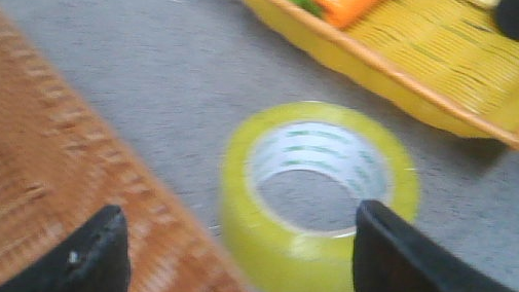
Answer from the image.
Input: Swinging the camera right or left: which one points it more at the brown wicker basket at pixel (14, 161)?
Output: left
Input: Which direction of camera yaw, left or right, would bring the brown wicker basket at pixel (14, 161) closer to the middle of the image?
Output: left
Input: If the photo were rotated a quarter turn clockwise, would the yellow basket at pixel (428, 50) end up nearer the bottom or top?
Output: bottom
